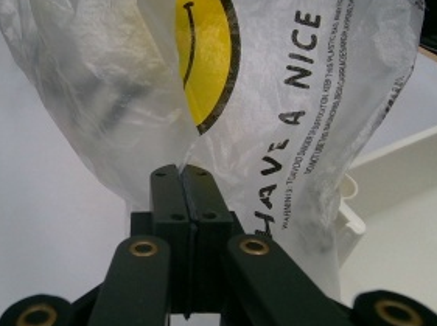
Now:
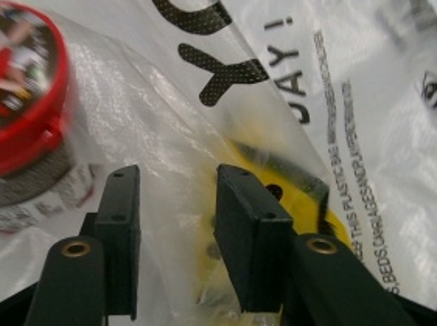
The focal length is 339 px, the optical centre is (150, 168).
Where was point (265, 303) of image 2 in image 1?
on the gripper
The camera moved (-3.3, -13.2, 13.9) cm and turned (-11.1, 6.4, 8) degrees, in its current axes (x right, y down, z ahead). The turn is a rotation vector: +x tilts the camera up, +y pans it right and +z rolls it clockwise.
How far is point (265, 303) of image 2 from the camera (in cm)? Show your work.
Match in image 1: it moves with the camera, so can't triangulate
Depth: about 7.5 cm
